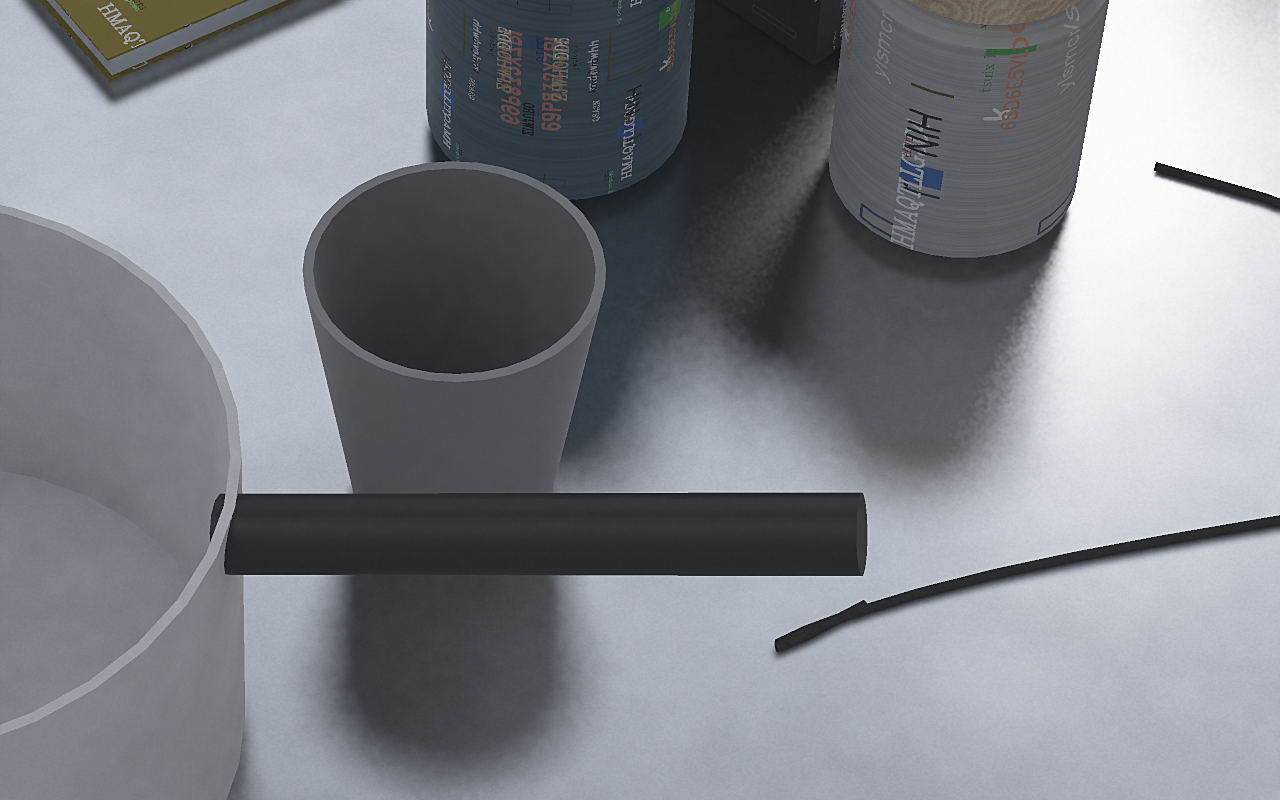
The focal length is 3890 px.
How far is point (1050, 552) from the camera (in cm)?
118.0
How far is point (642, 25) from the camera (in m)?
1.216
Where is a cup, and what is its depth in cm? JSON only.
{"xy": [453, 309], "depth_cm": 117.9}
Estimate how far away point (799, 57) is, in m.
1.320
